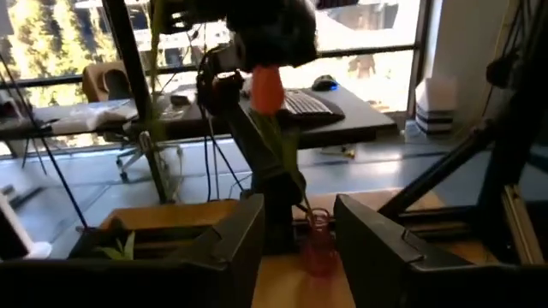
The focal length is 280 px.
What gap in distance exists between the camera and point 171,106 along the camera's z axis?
2.999 ft

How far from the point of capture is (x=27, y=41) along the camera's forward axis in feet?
8.927

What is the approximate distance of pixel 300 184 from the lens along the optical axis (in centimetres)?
44.0

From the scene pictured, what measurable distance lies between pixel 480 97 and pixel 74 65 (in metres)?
4.158

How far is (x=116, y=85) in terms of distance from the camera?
2.638 meters

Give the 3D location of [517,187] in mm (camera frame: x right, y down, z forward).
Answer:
(374, 48, 425)

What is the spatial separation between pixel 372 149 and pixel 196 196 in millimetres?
1742

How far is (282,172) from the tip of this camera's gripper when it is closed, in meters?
0.313

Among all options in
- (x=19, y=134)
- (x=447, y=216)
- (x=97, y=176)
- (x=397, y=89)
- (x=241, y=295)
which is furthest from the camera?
(x=397, y=89)

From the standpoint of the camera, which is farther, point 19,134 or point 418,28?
point 418,28

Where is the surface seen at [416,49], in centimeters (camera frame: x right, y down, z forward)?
(152.2, -116.7, 298.7)

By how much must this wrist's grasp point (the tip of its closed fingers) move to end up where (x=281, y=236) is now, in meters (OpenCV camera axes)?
(-0.002, 0.120, 0.372)

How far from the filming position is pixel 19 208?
2.330 metres

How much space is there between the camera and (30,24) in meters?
2.657

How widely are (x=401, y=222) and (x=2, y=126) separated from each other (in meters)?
2.194

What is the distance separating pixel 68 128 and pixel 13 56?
6.787 ft

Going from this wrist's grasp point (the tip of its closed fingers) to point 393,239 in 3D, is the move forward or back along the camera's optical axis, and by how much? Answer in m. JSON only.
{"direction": "back", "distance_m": 0.042}

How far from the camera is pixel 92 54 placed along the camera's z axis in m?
2.803

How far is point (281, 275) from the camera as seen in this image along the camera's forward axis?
447mm

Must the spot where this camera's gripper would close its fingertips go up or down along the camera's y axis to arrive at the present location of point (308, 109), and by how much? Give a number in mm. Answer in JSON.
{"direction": "up", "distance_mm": 170}

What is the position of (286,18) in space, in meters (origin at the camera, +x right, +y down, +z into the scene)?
(0.008, -0.106, 0.211)

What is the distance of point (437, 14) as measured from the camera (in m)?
2.547

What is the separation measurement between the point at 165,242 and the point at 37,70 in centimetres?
340.7

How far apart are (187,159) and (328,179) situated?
4.985 ft

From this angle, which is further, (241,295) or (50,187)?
(50,187)

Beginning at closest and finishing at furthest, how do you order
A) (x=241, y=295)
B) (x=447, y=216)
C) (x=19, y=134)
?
(x=241, y=295), (x=447, y=216), (x=19, y=134)
